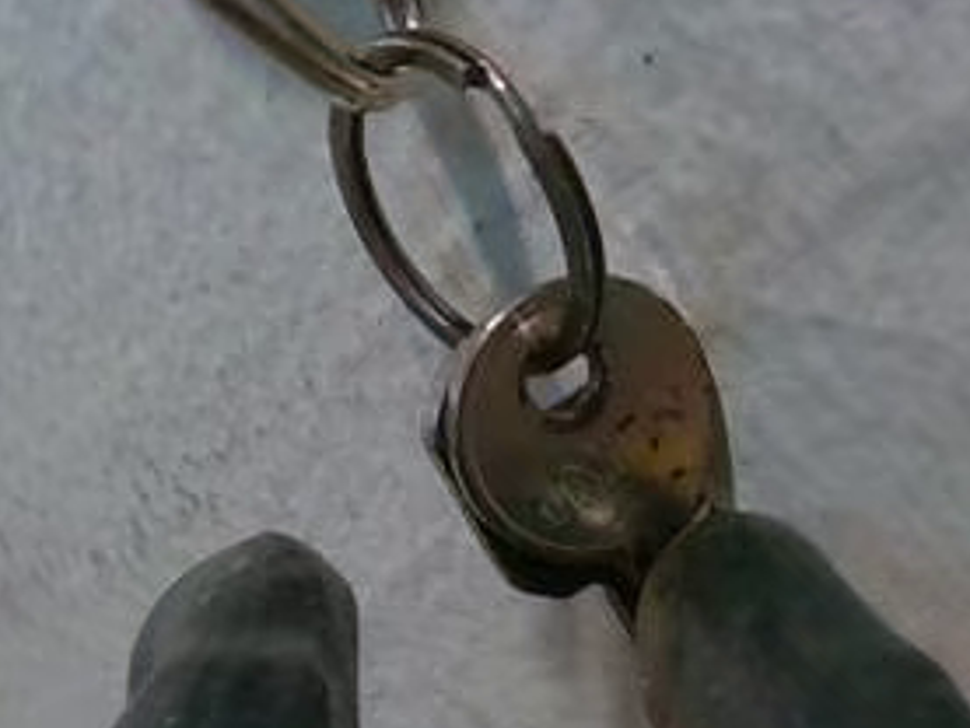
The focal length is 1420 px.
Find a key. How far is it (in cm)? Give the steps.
Pixel: (579, 488)
Opposite edges: (469, 520), (709, 368)
Apparent size = √((709 - 469)² + (520 - 368)²) = 284 px
Actual size ≈ 2.4 cm
Distance from the camera = focal length · actual size / apparent size = 1420 · 2.4 / 284 = 12.0 cm
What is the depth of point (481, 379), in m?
0.12
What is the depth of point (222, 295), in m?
0.13
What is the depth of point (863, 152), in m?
0.09
